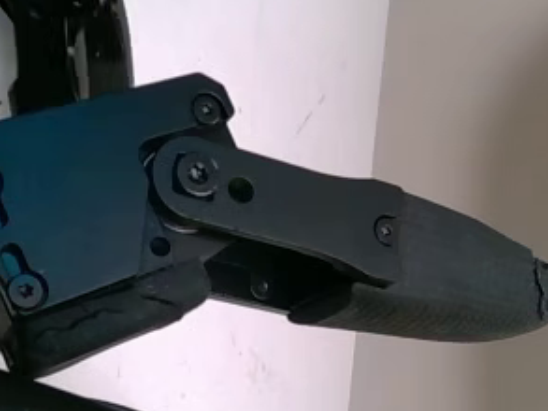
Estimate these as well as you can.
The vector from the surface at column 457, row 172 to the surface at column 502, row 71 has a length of 14.1 cm.
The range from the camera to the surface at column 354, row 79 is 77.6 cm.
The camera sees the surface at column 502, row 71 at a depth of 85.0 cm.
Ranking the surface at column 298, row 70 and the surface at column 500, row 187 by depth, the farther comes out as the surface at column 500, row 187.
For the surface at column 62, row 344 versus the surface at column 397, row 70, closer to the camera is the surface at column 62, row 344.
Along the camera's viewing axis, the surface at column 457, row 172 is 79.4 cm out.
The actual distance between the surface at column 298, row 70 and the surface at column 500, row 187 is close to 27.4 cm.
